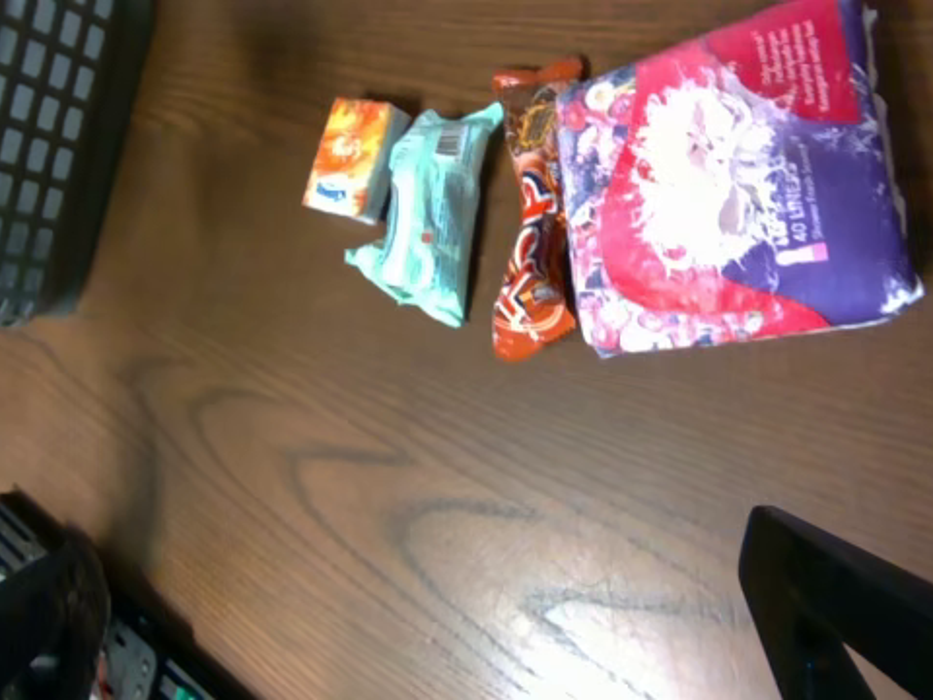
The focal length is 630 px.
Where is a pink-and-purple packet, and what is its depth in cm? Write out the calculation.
Location: (735, 203)
Opposite edges: (703, 38), (757, 337)
Apparent size = sqrt((757 - 703)**2 + (337 - 38)**2) = 304 px
Real size ~ 12.6 cm
Distance = focal length * real size / apparent size = 630 * 12.6 / 304 = 26.1 cm
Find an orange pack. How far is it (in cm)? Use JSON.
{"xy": [533, 319], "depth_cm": 30.2}
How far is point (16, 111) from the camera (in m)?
0.50
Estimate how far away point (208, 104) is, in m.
0.53
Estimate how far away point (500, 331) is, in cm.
31.6
